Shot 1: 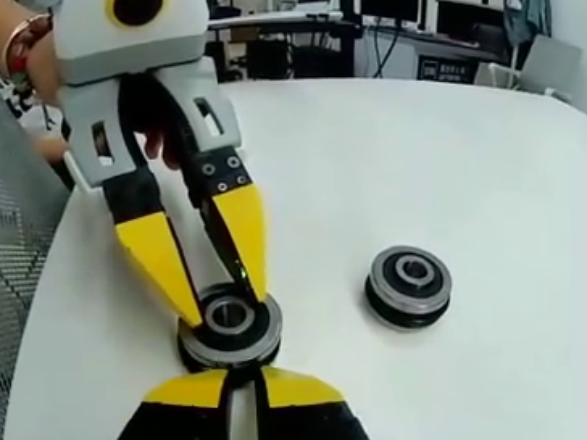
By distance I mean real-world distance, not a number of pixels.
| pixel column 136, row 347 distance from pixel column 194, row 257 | 6 cm |
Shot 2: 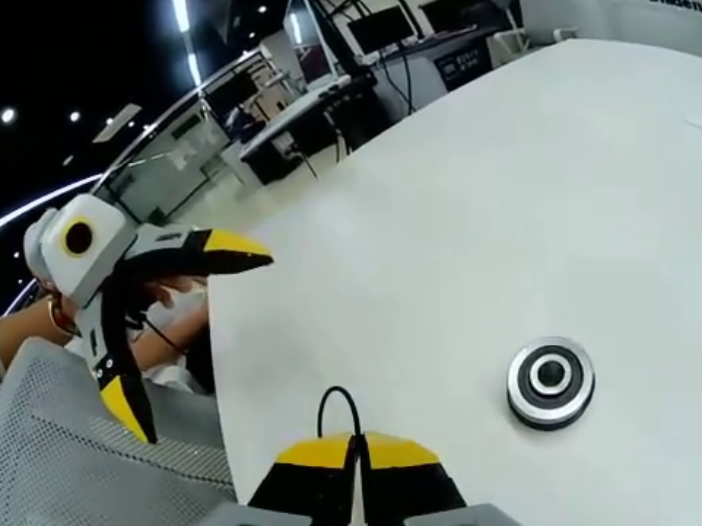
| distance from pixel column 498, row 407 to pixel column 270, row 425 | 15 cm |
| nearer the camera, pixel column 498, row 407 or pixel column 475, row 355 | pixel column 498, row 407 |
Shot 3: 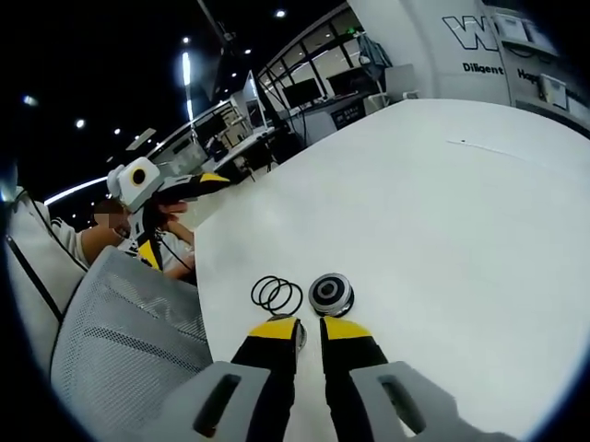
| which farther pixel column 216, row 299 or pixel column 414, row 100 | pixel column 414, row 100 |
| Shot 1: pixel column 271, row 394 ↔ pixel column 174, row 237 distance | 7 cm |
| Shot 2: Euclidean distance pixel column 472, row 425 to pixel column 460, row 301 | 8 cm |
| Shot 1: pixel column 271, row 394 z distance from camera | 9 cm |
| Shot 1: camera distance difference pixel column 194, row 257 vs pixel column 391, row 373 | 5 cm |
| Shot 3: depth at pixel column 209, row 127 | 292 cm |
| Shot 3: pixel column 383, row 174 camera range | 32 cm |
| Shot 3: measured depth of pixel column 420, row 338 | 12 cm |
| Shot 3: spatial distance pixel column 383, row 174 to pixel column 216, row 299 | 35 cm |
